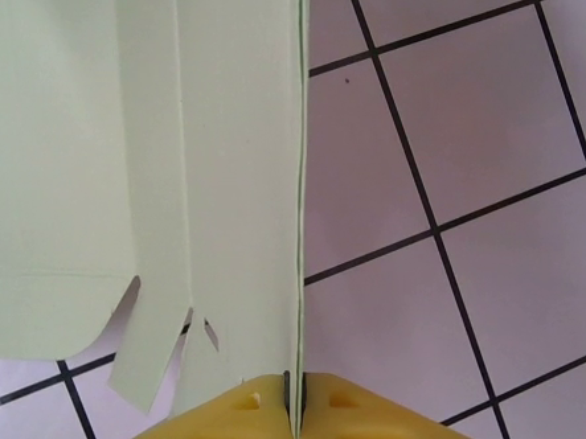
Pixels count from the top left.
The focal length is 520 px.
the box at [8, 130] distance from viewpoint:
21.7 centimetres.
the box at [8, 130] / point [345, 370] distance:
19.6 centimetres.
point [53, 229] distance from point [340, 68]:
16.0 centimetres.
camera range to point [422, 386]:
28.0 centimetres.
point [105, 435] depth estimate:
25.3 centimetres.
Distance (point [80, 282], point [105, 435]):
8.5 centimetres.
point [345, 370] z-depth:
27.3 centimetres.
